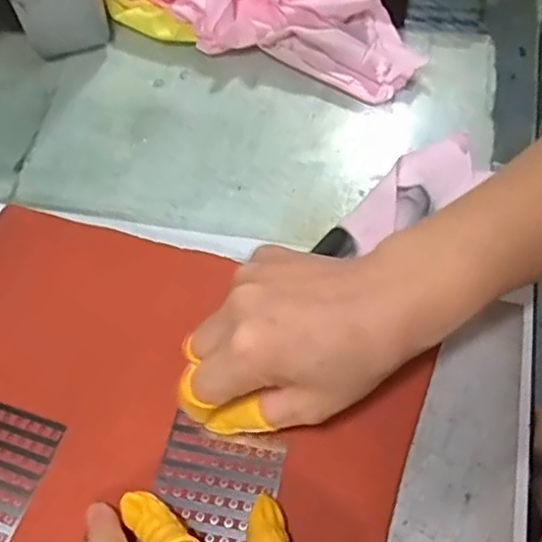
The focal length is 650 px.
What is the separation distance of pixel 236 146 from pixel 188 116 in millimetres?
45

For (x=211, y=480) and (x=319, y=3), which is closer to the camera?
(x=211, y=480)

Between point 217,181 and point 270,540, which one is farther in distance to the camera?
point 217,181

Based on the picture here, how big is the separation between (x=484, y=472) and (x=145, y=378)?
0.214 metres

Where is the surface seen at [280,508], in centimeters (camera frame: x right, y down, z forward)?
(0.4, 10.5, 28.5)

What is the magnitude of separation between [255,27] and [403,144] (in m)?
0.130

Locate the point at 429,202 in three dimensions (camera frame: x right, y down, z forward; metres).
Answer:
(0.090, -0.039, 0.362)

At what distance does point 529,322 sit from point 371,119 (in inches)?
6.54

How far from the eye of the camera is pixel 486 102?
41.4 centimetres

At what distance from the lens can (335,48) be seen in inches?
16.76

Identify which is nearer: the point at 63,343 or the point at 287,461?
the point at 287,461

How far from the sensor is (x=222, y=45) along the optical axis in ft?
1.472

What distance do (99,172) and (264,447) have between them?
21.0 centimetres

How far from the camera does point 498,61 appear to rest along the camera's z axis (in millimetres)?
436

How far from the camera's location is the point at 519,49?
43.5 centimetres

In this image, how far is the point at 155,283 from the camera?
1.379ft

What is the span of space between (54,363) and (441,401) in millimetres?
233

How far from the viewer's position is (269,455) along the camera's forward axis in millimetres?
303

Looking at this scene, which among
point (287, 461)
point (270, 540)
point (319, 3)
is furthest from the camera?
point (319, 3)

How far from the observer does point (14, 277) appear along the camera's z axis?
40.1 centimetres

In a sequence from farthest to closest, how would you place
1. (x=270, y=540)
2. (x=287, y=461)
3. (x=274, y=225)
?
(x=274, y=225)
(x=287, y=461)
(x=270, y=540)

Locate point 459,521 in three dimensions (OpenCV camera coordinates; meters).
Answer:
(0.085, 0.113, 0.286)

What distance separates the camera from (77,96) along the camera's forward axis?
44.7cm
